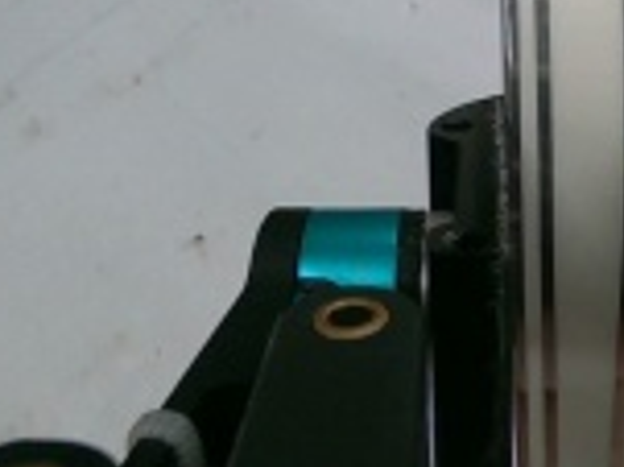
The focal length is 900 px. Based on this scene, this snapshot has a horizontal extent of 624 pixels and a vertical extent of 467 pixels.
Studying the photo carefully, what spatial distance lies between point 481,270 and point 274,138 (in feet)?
1.149

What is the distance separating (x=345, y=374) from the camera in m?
0.065

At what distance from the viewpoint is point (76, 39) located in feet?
1.661

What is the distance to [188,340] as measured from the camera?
37.4 cm

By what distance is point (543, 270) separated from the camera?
90 mm

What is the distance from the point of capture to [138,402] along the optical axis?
367mm

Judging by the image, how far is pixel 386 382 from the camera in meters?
0.063

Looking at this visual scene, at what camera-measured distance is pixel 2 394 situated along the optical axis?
390 millimetres

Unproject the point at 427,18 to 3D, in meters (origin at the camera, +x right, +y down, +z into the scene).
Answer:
(0.057, -0.106, 0.435)

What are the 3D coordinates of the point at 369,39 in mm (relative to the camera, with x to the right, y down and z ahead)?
(29, -96, 438)

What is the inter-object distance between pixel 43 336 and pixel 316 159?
0.133 meters

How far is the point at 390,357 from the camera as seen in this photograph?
0.216 feet

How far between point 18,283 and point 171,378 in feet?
0.313

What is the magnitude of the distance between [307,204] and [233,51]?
111mm

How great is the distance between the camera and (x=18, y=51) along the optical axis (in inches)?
20.26

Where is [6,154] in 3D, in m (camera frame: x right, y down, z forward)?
(-0.145, -0.040, 0.470)

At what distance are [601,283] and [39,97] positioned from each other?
43.8cm

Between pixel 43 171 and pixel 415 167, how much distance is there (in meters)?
0.183
